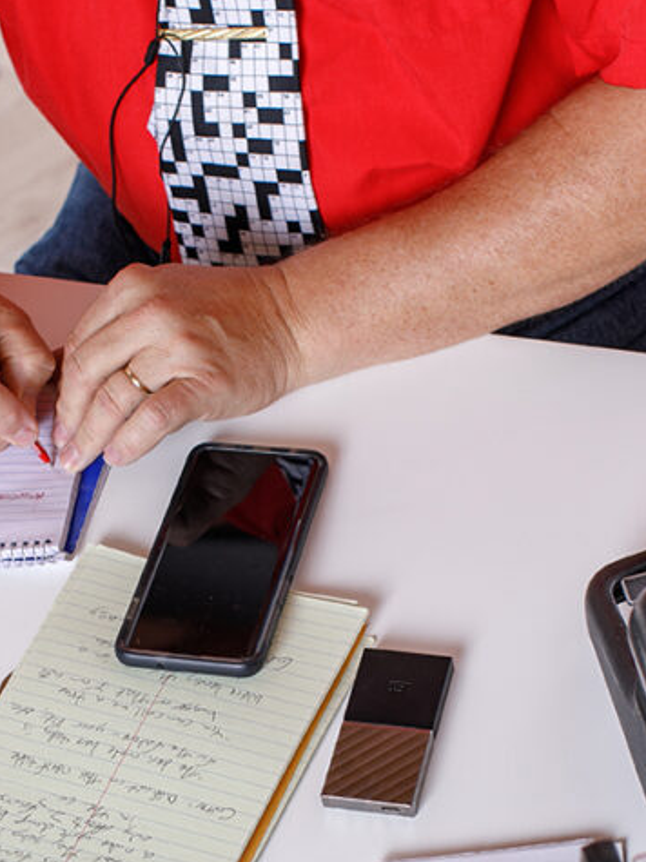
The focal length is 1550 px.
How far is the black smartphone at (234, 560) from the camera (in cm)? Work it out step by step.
Edge pixels: (261, 446), (184, 672)
Actual span across the line of sight ≈ 16.0 cm
Span in pixels = √((261 - 184)² + (672 - 446)²) = 239 px
Depth = focal length · actual span / span in pixels = 1550 · 16.0 / 239 = 103.8 cm
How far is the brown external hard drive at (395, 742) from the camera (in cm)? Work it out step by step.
Edge pixels: (407, 650), (366, 811)
Actual span across the line of sight ≈ 10.2 cm
Span in pixels = √((407 - 366)² + (811 - 650)²) = 166 px
Depth = focal length · actual span / span in pixels = 1550 · 10.2 / 166 = 95.2 cm
